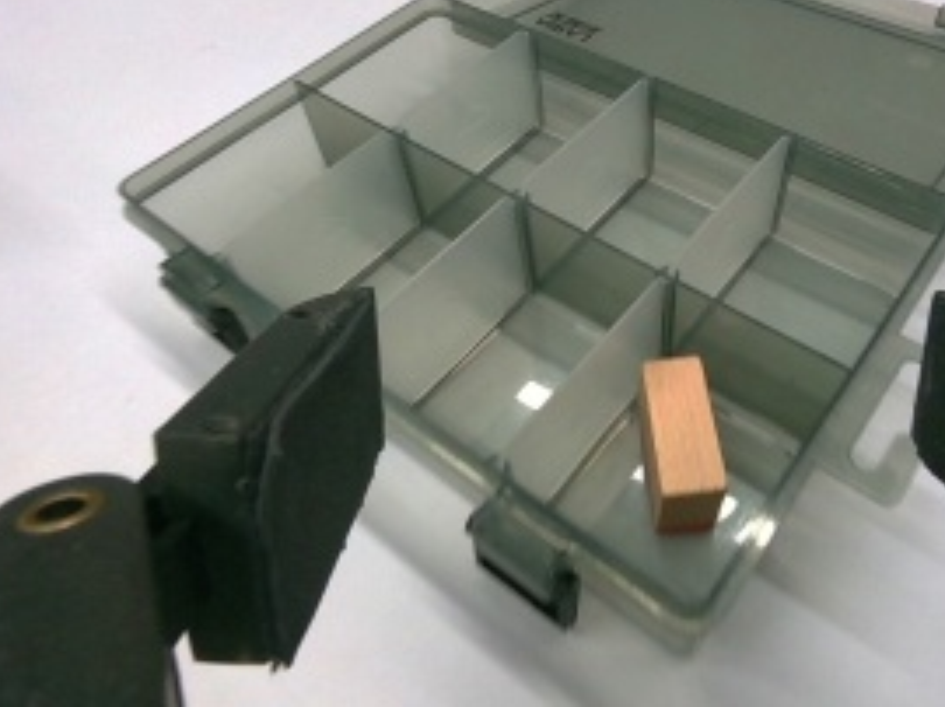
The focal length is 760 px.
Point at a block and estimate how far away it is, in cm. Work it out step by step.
Pixel: (649, 383)
Edges: (669, 360), (694, 533)
Size in the image = sqrt((694 - 669)^2 + (533 - 360)^2) = 175 px
Real size: about 4.1 cm
Distance = focal length * real size / size in the image = 760 * 4.1 / 175 = 17.8 cm
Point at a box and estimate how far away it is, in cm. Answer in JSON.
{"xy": [421, 218], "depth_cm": 25.1}
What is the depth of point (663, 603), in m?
0.14
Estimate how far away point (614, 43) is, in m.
0.31
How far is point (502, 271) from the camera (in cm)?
21.5
